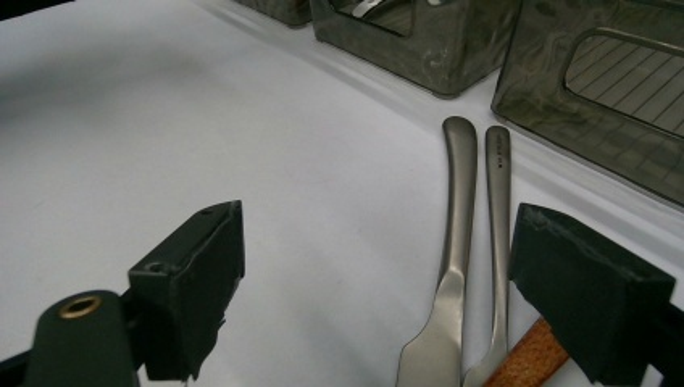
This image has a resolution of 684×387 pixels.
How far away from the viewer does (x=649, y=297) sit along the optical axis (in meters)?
0.061

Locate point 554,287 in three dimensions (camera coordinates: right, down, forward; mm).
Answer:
(49, 22, 80)

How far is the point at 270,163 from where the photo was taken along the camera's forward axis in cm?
20.5

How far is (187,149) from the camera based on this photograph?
0.222 m

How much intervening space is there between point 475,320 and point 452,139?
102 millimetres

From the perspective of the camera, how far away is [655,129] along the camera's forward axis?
147 mm

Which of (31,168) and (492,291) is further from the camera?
(31,168)

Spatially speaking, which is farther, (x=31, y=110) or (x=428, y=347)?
(x=31, y=110)

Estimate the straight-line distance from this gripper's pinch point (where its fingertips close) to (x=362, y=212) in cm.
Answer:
6.1

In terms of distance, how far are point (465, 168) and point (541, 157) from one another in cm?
4.3

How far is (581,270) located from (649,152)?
0.406 ft

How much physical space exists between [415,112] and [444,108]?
1.8 cm

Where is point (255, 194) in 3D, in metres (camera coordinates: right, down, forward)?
(-0.046, 0.000, 0.189)

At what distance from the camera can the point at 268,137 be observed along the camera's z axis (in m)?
0.221

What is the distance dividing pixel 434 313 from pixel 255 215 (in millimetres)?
98

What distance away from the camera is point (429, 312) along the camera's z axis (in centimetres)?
13.7

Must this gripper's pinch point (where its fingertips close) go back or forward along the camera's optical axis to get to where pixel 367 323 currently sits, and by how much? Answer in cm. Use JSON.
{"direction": "forward", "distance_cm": 2.4}

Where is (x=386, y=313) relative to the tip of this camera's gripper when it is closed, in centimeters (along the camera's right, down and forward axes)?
(0.9, 4.1, 2.6)

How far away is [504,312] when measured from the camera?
13.3cm

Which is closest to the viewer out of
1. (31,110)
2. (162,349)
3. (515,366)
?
(162,349)

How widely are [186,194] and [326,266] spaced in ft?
0.311

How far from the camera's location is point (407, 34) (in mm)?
222

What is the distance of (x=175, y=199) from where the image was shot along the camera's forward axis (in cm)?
19.3

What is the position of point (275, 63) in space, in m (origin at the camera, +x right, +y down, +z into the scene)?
(-0.055, -0.106, 0.287)

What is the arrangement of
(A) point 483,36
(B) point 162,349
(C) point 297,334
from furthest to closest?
(A) point 483,36, (C) point 297,334, (B) point 162,349

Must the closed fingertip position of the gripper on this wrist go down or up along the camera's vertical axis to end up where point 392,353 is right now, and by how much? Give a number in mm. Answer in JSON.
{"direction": "down", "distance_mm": 52}

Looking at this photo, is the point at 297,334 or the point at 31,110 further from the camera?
the point at 31,110
